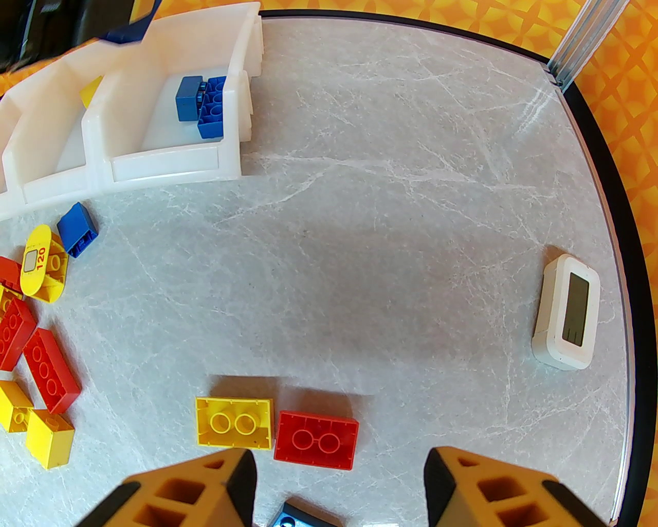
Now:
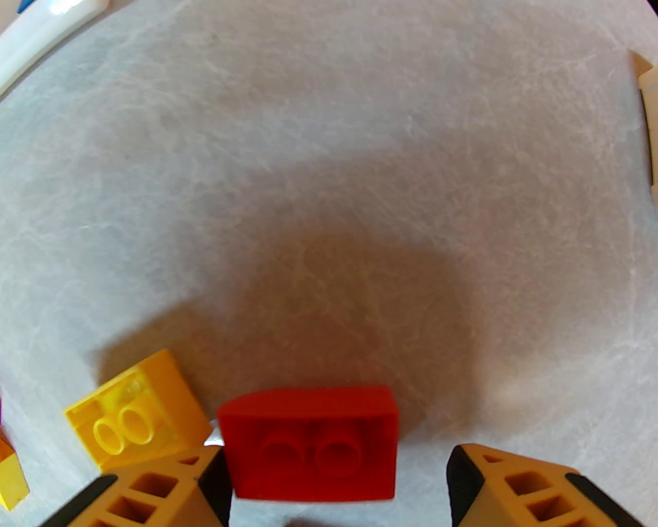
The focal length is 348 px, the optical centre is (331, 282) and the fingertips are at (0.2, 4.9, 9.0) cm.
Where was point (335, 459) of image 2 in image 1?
[330, 442]
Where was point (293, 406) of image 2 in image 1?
[316, 417]
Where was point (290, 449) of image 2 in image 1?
[307, 435]
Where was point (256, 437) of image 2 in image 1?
[298, 427]
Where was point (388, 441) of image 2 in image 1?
[352, 438]
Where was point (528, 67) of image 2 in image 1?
[460, 273]
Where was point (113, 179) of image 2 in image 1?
[239, 292]
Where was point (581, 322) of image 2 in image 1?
[466, 409]
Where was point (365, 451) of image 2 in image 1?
[341, 441]
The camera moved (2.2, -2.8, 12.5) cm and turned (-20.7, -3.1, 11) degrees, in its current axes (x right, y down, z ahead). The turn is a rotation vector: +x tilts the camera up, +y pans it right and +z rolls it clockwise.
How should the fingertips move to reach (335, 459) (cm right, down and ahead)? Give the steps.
Match in image 1: (330, 442)
Lens distortion: small
Corrected for the turn = (330, 442) rotated by (20.7, 3.1, -11) degrees = (365, 303)
Parallax in y = 303 − 459 = -156 px
Pixels from centre = 303 − 282 = 21 px
Depth = (focal length × move down − pixels from centre × move ahead) / parallax = (348 × (-2.8) − 21 × 12.5) / (-156) = (-974.4 − 262.5) / (-156) = -1236.9 / (-156) = 7.9 cm
Right of the camera ≈ 0.1 cm
Down from the camera ≈ 4.5 cm
Offset = (right, down, depth) − fingertips = (0.1, 4.5, 7.9) − (0.2, 4.9, 9.0) = (-0.1, -0.4, -1.1) cm
Is that point where the fingertips would close? yes
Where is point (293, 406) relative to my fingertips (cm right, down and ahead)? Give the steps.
Match in image 1: (316, 417)
Lens distortion: too large to triangulate
Depth ≈ 9.1 cm
Right of the camera ≈ -1.1 cm
Down from the camera ≈ 3.4 cm
Offset = (right, down, depth) − fingertips = (-1.1, 3.4, 9.1) − (0.2, 4.9, 9.0) = (-1.3, -1.5, 0.1) cm
Is that point where the fingertips would close? maybe
